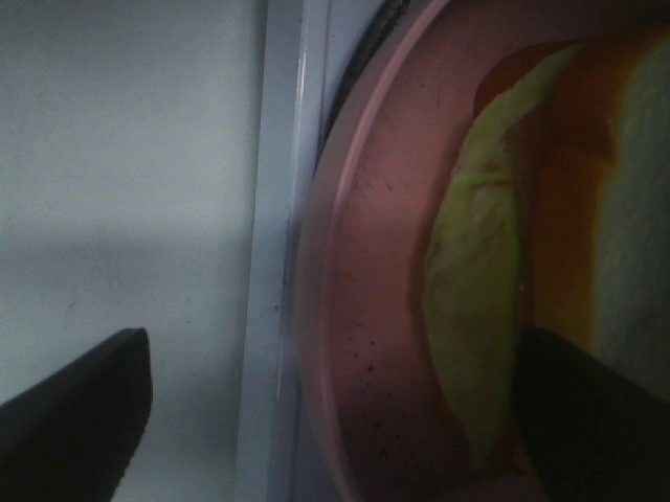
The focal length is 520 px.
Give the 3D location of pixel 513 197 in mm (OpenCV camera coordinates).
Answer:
(54, -11, 160)

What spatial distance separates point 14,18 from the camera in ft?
0.514

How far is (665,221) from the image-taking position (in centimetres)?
15.0

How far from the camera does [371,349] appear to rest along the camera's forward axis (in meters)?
0.161

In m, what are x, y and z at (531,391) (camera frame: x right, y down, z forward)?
(0.042, 0.034, 0.113)

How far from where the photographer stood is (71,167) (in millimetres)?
168

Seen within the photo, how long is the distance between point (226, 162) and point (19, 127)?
0.213ft

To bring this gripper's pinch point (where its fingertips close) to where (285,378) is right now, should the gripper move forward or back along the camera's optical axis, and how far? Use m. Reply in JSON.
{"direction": "forward", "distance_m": 0.038}

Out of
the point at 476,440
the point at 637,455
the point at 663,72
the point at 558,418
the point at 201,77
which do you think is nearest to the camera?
the point at 637,455

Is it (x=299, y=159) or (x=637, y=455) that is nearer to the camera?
(x=637, y=455)

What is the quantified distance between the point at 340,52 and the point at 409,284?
74mm

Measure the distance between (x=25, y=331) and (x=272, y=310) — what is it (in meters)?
0.080

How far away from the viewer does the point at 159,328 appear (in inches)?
7.45

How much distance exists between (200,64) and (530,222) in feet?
0.401

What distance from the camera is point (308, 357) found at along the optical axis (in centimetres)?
12.4

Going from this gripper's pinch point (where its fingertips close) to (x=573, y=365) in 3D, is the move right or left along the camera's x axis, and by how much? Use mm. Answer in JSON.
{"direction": "right", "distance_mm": 44}

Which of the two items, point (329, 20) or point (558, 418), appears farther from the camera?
point (329, 20)

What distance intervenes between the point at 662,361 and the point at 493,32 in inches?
4.48

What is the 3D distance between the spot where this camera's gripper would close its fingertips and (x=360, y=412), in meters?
0.048

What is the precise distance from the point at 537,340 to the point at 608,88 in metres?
0.073

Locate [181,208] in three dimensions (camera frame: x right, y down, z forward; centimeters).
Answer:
(-5.5, -0.8, 18.7)

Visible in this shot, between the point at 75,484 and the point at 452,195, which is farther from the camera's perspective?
the point at 452,195

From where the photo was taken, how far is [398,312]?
0.538ft

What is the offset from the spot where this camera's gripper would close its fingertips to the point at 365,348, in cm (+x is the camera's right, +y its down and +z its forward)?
(0.9, 0.4, 3.9)

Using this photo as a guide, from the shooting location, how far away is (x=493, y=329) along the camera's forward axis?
0.161 metres

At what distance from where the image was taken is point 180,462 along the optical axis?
0.658ft

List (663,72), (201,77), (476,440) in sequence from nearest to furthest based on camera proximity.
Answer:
(663,72) → (476,440) → (201,77)
